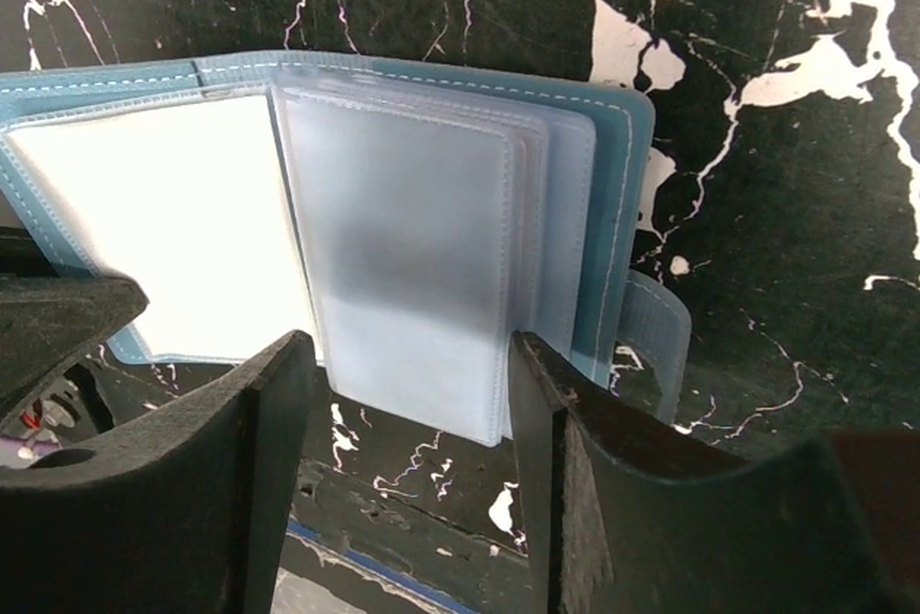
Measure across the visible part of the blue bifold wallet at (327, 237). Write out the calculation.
Actual size: about 15.6 cm
Endpoints: (8, 197), (641, 277)
Size in the image = sqrt((641 - 8)^2 + (277 - 197)^2) = 638 px
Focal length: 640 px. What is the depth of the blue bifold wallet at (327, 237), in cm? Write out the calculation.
Distance from the camera = focal length * actual size / size in the image = 640 * 15.6 / 638 = 15.6 cm
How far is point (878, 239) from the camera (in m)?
0.115
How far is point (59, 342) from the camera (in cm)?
17.2
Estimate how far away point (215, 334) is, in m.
0.197
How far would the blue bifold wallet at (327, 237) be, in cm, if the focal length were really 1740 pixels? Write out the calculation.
Distance from the camera = focal length * actual size / size in the image = 1740 * 15.6 / 638 = 42.5 cm
